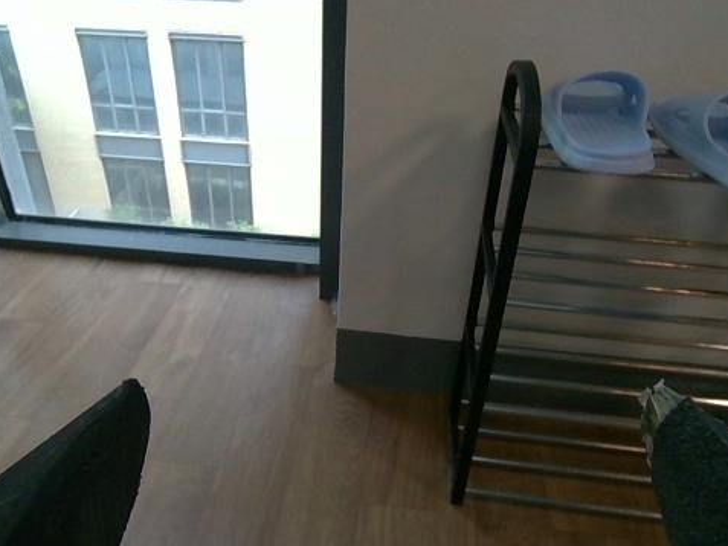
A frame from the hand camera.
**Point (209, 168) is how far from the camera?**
The depth of point (209, 168) is 133.1 centimeters.

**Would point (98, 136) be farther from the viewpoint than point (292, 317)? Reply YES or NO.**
YES.

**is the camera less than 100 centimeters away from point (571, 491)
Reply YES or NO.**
YES.

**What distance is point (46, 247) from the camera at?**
Seen from the camera, point (46, 247) lies at a depth of 131.6 centimeters.

